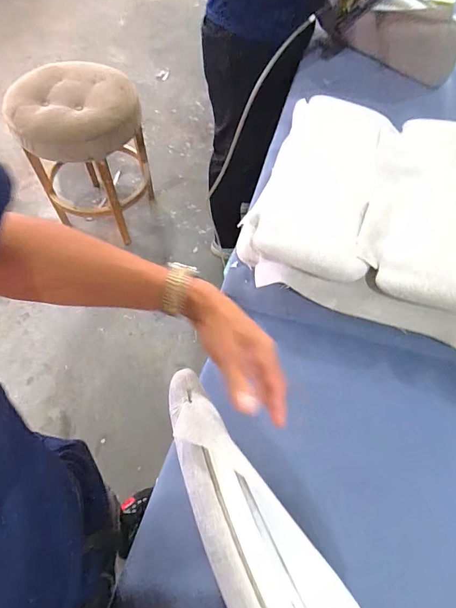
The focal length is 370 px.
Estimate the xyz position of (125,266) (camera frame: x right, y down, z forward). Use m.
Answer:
(-0.100, -0.036, 0.364)

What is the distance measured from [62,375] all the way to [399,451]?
1.242 metres

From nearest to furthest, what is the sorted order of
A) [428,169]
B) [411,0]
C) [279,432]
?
[279,432] < [428,169] < [411,0]

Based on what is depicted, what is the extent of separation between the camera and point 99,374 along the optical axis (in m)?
1.440

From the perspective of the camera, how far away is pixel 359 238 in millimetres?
580

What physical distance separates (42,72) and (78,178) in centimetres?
55.4

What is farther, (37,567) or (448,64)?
(448,64)

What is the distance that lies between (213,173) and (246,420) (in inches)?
36.62

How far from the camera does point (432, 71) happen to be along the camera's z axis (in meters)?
0.939

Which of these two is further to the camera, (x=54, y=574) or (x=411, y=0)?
(x=411, y=0)

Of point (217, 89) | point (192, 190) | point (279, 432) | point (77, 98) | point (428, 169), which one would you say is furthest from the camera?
point (192, 190)

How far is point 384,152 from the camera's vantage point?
2.250 feet

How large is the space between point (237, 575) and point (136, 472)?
987mm

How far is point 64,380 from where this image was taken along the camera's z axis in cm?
144.4

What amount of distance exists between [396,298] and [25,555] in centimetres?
54.5

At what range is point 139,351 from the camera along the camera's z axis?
1.468 metres

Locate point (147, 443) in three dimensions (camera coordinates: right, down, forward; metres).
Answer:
(-0.276, 0.476, 1.283)

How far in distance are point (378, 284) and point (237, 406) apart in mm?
341

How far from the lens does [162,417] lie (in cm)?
133.0

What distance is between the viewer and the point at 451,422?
24.51 inches

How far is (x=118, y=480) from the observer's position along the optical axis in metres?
1.217

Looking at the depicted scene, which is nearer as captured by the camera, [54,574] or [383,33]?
[54,574]

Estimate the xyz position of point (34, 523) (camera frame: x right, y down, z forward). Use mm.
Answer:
(-164, 186, 319)
